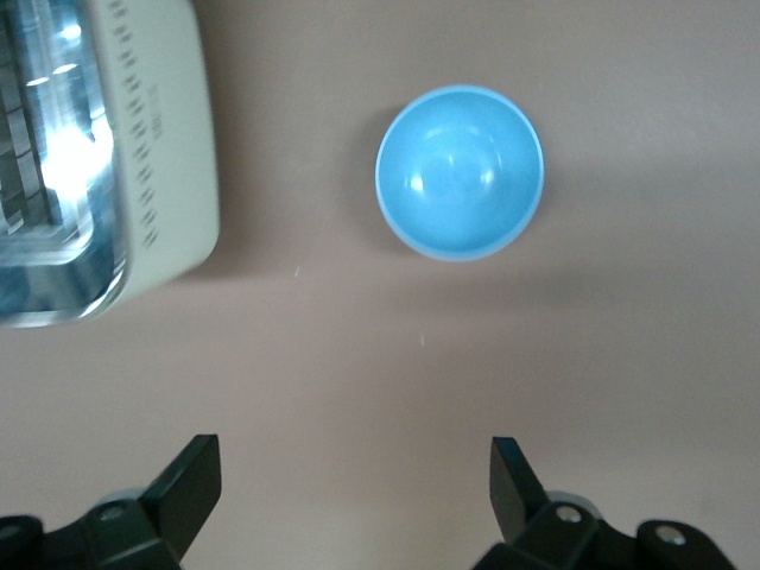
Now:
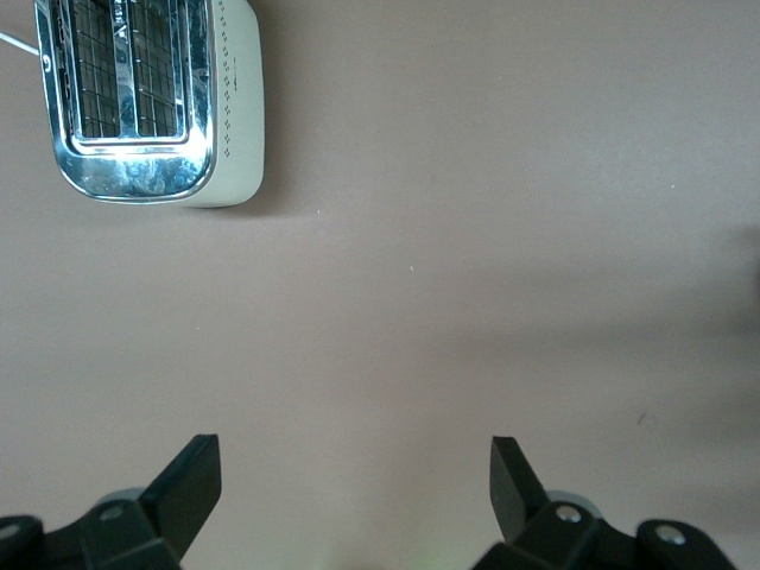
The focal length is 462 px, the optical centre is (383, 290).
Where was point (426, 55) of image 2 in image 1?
[439, 52]
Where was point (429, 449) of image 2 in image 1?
[447, 544]
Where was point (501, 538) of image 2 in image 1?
on the gripper
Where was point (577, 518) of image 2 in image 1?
on the gripper
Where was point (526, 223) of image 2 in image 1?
[572, 277]
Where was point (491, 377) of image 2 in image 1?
hidden
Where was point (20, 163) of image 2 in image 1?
out of view
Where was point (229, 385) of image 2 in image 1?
hidden
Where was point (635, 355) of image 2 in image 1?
[704, 432]
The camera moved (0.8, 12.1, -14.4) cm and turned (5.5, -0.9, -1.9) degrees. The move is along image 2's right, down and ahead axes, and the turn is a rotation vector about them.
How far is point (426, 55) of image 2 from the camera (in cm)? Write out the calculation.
Same point in image 1: (439, 52)
Lens distortion: small
Corrected for the turn = (439, 52) rotated by (-5.5, 0.9, 1.9) degrees = (451, 107)
Parallax in y = 107 - 55 = 52 px
Pixels from centre = 107 - 290 = -183 px
Depth = (focal length * move down - pixels from centre * move ahead) / parallax = (462 * 12.1 - (-183) * (-14.4)) / 52 = (5590.2 - 2635.2) / 52 = 2955 / 52 = 56.8 cm
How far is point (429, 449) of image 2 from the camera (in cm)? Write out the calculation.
Same point in image 1: (447, 544)
Lens distortion: small
Corrected for the turn = (447, 544) rotated by (-5.5, 0.9, 1.9) degrees = (449, 608)
Parallax in y = 608 - 449 = 159 px
Pixels from centre = 608 - 290 = 318 px
Depth = (focal length * move down - pixels from centre * move ahead) / parallax = (462 * 12.1 - 318 * (-14.4)) / 159 = (5590.2 - (-4579.2)) / 159 = 10169.4 / 159 = 64.0 cm
